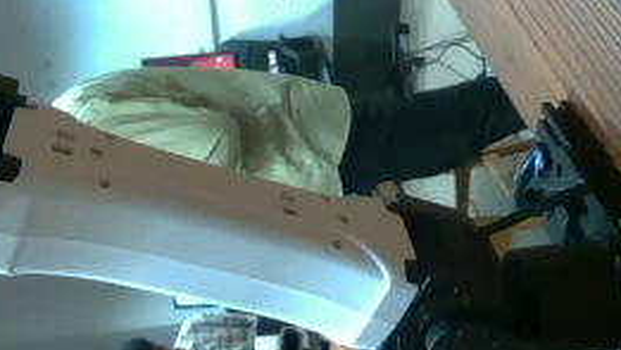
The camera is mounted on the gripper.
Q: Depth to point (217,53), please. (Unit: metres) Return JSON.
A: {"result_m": 3.48}
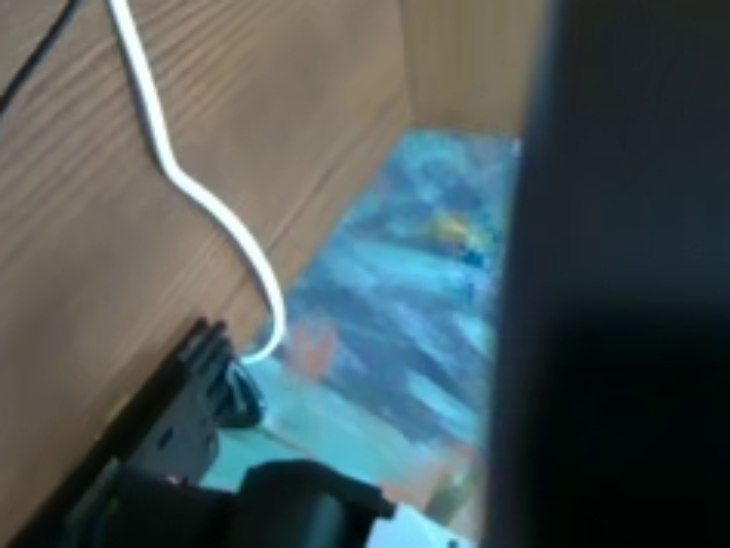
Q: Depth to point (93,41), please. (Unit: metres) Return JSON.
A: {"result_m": 0.57}
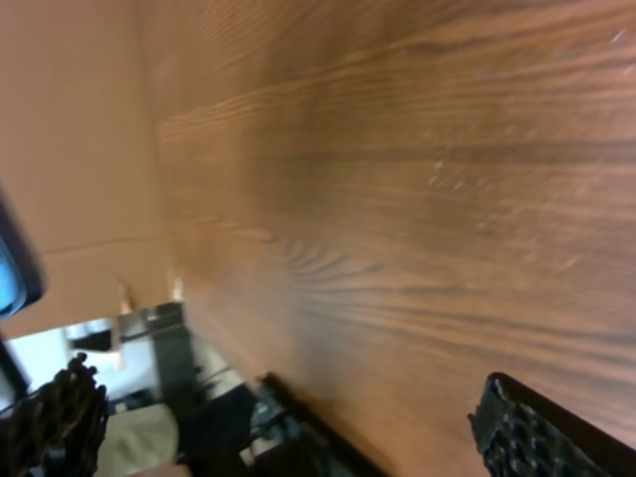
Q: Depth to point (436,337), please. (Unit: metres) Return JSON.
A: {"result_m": 0.31}
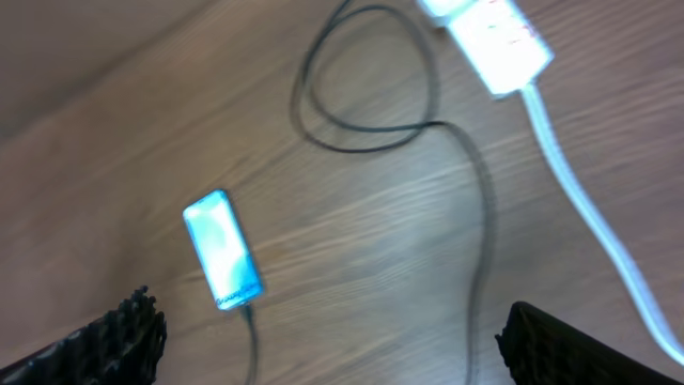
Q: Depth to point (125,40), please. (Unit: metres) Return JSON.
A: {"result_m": 0.55}
